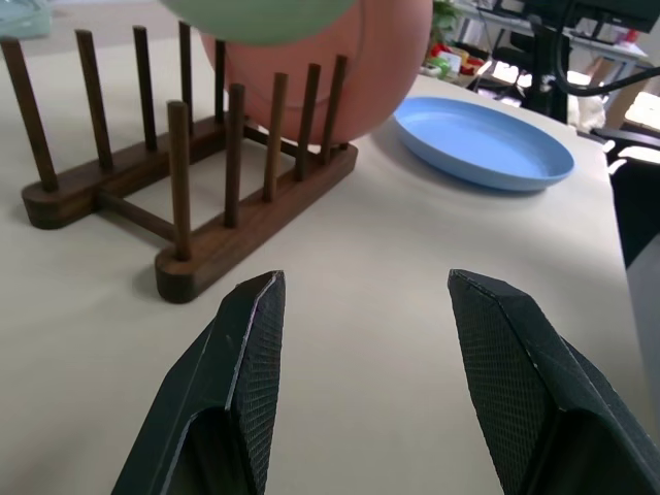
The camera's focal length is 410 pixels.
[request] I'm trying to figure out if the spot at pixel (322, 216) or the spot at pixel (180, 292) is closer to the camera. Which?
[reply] the spot at pixel (180, 292)
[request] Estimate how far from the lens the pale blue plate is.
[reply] 18.9 inches
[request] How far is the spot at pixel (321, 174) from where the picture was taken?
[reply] 12.2 inches
